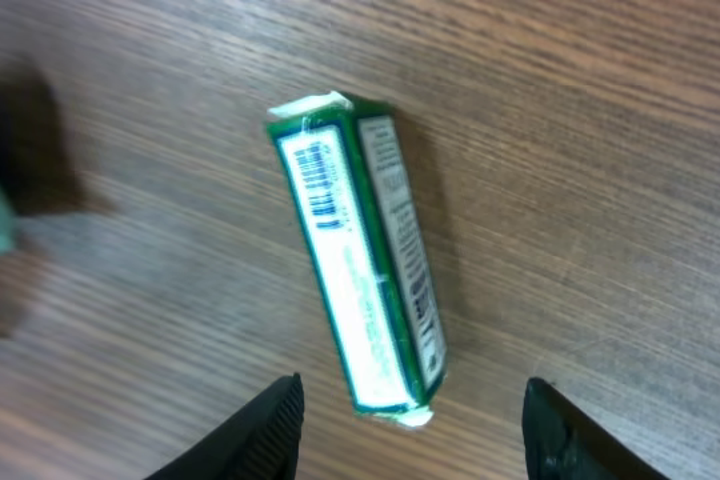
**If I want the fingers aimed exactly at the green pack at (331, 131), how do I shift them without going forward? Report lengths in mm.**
21 to the left, then 50 up

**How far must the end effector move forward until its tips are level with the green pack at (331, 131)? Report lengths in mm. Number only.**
41

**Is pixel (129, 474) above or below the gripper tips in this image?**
below

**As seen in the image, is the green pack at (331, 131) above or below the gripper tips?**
above

